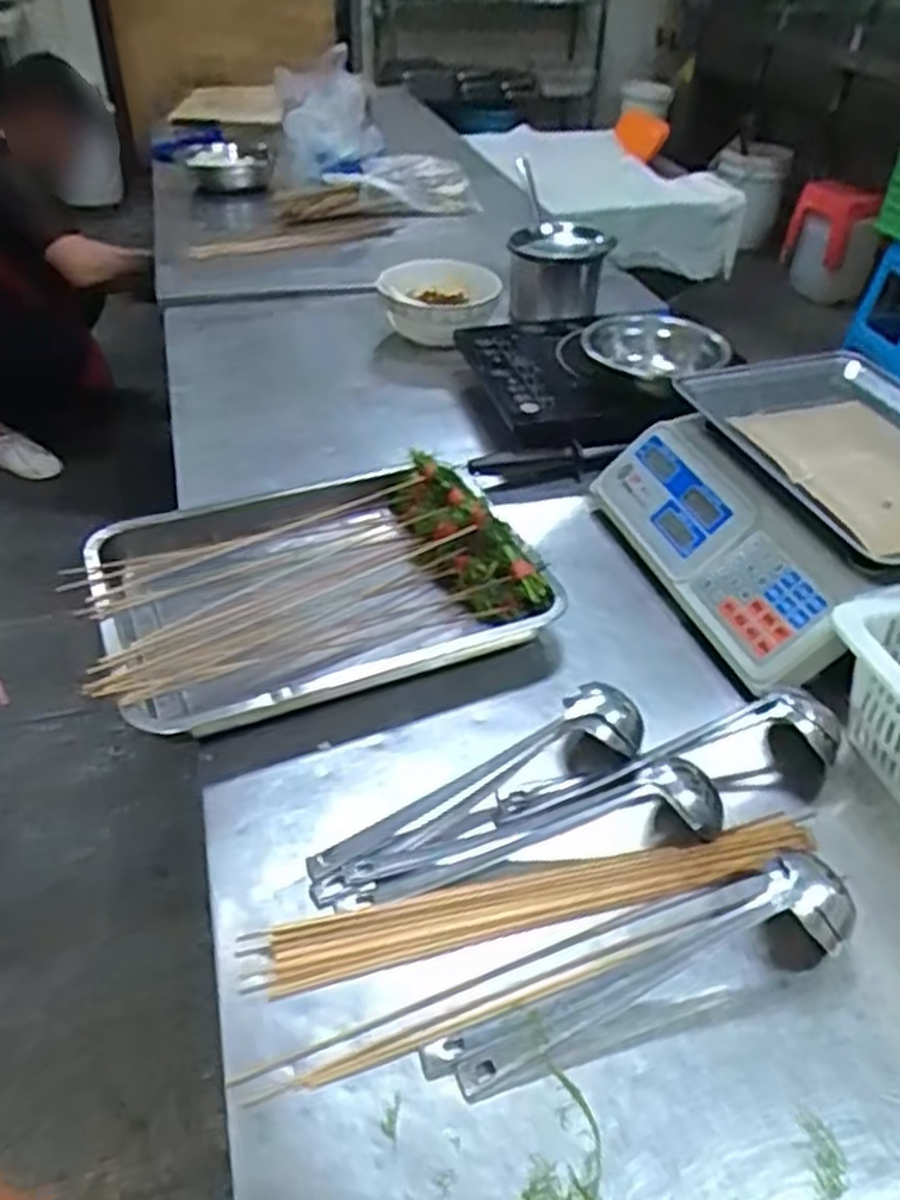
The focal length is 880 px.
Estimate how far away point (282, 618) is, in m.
0.78
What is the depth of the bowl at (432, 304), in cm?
127.3
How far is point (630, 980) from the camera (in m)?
0.52
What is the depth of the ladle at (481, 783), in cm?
64.8
